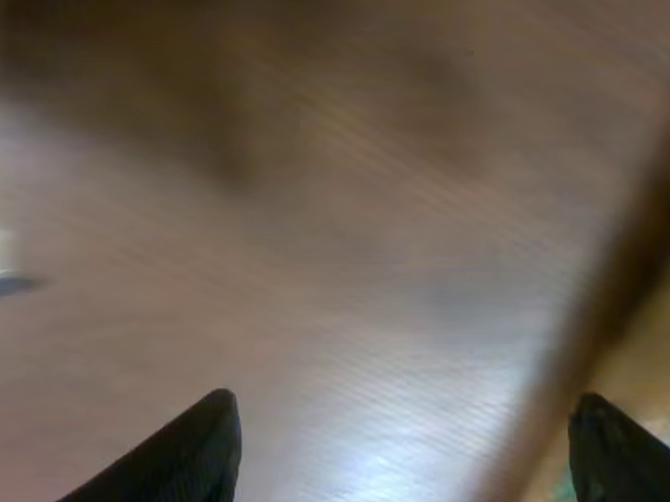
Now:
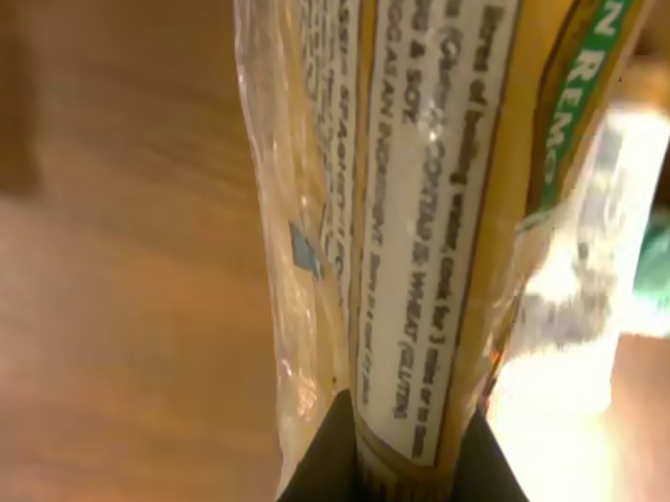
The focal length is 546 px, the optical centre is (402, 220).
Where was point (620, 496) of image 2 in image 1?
out of view
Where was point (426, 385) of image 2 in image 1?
moved
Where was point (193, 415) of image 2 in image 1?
out of view
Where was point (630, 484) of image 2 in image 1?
out of view
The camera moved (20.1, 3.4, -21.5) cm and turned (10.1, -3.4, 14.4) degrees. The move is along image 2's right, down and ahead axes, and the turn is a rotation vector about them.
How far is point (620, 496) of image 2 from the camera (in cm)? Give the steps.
Same point in image 1: out of view, so can't triangulate
Estimated depth: about 40.1 cm
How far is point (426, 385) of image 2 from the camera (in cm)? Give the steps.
Same point in image 1: it moved, so can't triangulate
Estimated depth: about 5.7 cm
